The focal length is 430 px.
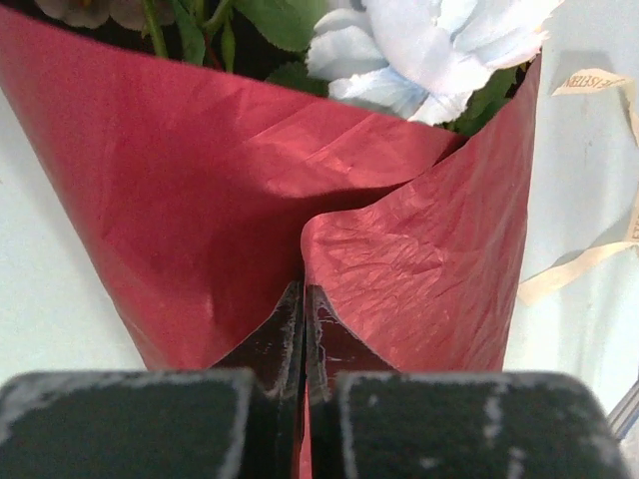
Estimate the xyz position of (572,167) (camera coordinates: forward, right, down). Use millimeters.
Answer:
(418, 246, -70)

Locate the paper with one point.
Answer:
(216, 170)

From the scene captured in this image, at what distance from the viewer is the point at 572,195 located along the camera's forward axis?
0.428 metres

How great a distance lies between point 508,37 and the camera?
0.373ft

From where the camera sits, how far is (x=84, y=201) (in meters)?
0.147

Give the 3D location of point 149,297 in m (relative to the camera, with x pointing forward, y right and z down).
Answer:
(0.167, -0.067, 0.023)

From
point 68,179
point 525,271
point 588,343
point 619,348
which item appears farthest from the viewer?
point 619,348

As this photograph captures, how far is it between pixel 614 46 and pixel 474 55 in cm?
43.6

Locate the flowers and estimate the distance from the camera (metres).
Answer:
(425, 50), 0.116 metres

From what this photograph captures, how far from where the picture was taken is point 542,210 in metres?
0.392

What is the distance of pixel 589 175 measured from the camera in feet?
1.466

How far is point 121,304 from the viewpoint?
0.552ft

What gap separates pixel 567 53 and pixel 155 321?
402 millimetres

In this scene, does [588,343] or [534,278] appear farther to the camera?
[588,343]

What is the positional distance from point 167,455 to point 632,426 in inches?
34.97

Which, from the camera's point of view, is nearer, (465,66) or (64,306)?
(465,66)

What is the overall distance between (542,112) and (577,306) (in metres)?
0.241

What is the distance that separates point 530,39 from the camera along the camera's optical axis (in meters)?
0.115

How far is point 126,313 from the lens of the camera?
0.559 ft
